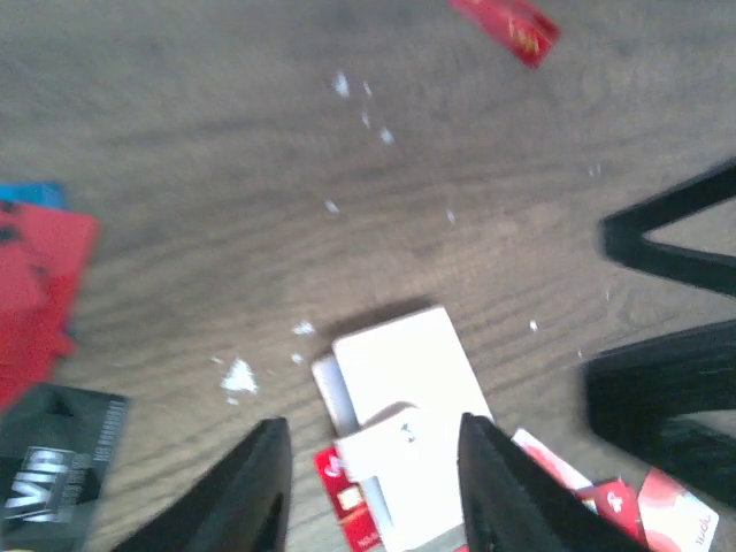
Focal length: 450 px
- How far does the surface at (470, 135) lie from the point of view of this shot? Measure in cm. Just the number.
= 30.6
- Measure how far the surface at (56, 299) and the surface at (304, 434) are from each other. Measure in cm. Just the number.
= 14.1
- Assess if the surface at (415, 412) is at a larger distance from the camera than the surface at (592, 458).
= No
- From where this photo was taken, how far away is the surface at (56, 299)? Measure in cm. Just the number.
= 22.2
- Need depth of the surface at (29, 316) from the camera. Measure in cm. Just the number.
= 21.6
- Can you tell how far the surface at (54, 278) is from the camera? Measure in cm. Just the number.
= 22.3
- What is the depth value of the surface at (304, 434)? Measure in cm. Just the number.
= 23.3
